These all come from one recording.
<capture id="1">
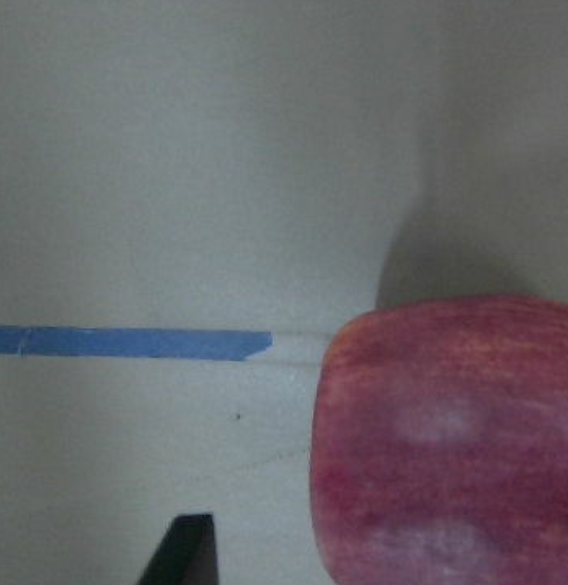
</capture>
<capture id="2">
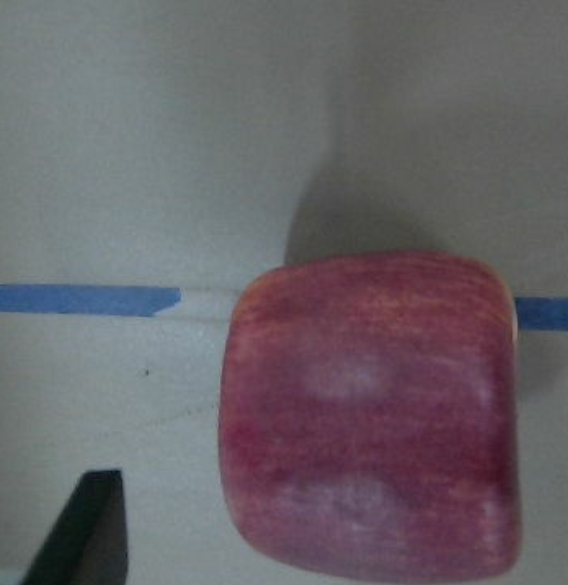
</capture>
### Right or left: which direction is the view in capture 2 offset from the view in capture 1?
right

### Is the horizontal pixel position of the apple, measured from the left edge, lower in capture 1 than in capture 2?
no

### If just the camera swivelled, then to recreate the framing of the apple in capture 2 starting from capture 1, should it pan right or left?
right

